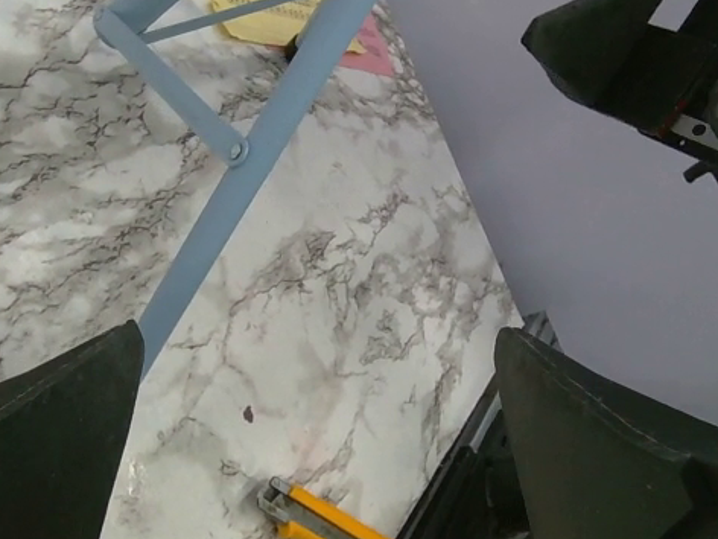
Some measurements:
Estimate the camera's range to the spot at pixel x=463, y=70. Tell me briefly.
The depth of the spot at pixel x=463, y=70 is 70.8 cm.
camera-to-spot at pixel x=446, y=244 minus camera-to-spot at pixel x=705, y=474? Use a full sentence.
Relative to the spot at pixel x=705, y=474, the spot at pixel x=446, y=244 is further back by 55.9 cm.
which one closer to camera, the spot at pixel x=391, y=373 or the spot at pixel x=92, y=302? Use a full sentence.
Between the spot at pixel x=92, y=302 and the spot at pixel x=391, y=373, the nearer to the camera turns out to be the spot at pixel x=92, y=302.
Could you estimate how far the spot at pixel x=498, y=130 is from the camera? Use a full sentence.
The estimated depth of the spot at pixel x=498, y=130 from the camera is 71.6 cm.
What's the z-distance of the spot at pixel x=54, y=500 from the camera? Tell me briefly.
The depth of the spot at pixel x=54, y=500 is 10.4 cm.
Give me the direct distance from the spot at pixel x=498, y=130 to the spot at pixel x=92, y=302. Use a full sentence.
The estimated distance from the spot at pixel x=92, y=302 to the spot at pixel x=498, y=130 is 55.4 cm.
